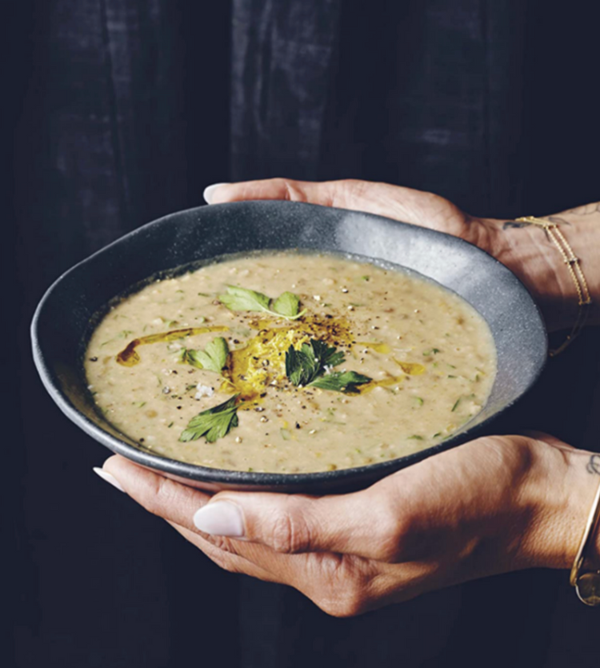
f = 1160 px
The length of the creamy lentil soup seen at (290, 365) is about 16.7 cm.
